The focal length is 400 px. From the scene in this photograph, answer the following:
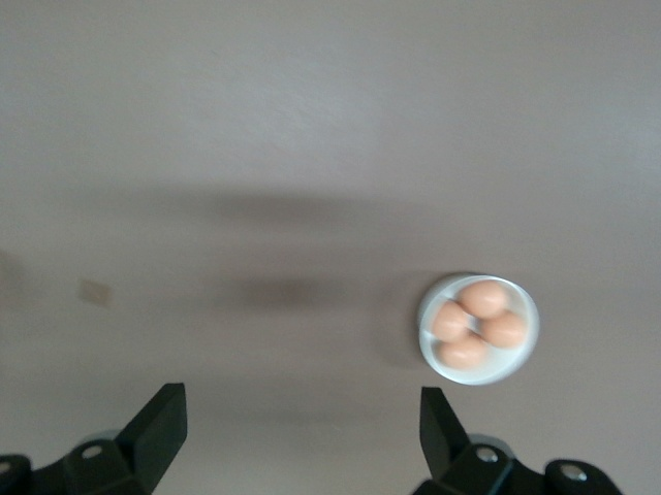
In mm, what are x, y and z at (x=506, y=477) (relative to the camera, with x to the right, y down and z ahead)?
(42, 56, 97)

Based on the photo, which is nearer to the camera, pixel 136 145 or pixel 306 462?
pixel 136 145

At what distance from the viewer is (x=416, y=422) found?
1.575 ft

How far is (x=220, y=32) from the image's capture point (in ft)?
1.185

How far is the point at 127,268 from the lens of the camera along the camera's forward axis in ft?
1.312

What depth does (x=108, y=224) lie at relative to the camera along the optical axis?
388 millimetres

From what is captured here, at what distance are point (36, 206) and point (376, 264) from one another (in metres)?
0.337

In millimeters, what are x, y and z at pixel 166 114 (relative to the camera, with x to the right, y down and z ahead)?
(-156, -126, 372)

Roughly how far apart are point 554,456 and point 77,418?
578mm

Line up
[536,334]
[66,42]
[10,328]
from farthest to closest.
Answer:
[536,334] > [10,328] > [66,42]

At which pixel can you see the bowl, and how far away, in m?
(478,328), 0.430 m

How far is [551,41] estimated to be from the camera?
39.5 centimetres

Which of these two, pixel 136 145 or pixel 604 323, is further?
pixel 604 323

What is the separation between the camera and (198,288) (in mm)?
412

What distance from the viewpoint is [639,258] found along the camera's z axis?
0.463 meters

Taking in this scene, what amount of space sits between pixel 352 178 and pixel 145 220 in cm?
20.9

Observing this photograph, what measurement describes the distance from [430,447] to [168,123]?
35.7 centimetres

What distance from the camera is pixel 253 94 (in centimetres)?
37.6
